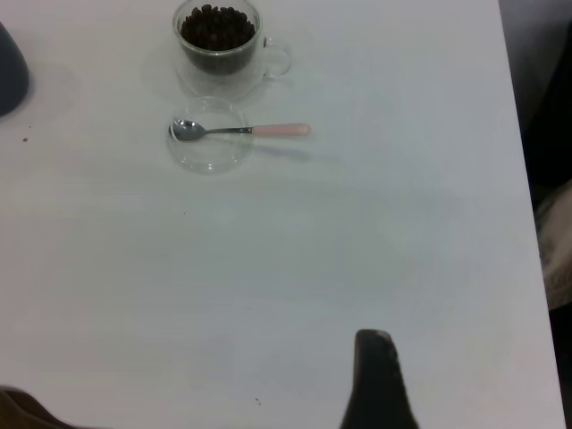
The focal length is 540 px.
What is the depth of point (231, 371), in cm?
45.2
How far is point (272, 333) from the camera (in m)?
0.468
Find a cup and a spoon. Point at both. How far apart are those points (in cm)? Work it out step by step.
Cup: pixel (227, 75), depth: about 56.7 cm
Spoon: pixel (185, 130), depth: about 56.3 cm
Offset in the image plane: about 7.2 cm
Depth offset = 56.7 - 56.3 = 0.4 cm
Straight-line distance = sqrt(offset in the image plane^2 + depth offset^2) = sqrt(7.2^2 + 0.4^2) = 7.2 cm
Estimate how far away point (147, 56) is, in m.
0.618
